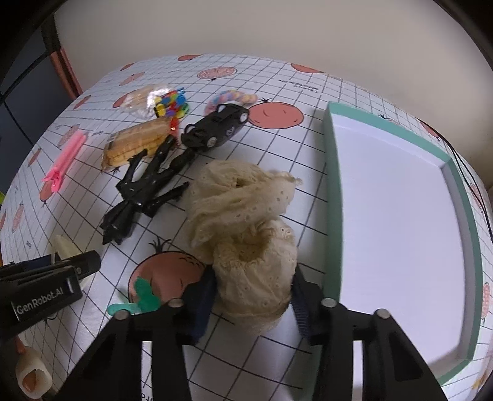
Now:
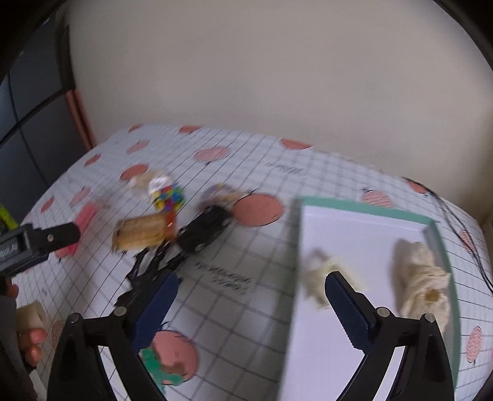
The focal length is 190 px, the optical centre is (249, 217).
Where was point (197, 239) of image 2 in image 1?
[208, 136]
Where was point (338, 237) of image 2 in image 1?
[364, 149]
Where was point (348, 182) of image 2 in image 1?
[366, 107]
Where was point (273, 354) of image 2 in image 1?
[311, 274]
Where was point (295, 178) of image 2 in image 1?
[311, 93]
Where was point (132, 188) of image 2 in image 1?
[127, 106]
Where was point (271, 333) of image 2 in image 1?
[306, 245]
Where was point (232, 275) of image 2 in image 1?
hidden
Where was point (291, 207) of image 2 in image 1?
[310, 117]
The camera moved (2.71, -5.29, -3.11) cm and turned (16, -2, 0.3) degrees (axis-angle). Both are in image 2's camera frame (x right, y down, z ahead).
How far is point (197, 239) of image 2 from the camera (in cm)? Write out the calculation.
Match in image 1: (208, 136)
Lens distortion: too large to triangulate
Depth by eye ≈ 20.4 cm
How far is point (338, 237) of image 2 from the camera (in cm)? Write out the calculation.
Match in image 1: (364, 149)
Lens distortion: too large to triangulate
Depth by eye ≈ 22.1 cm
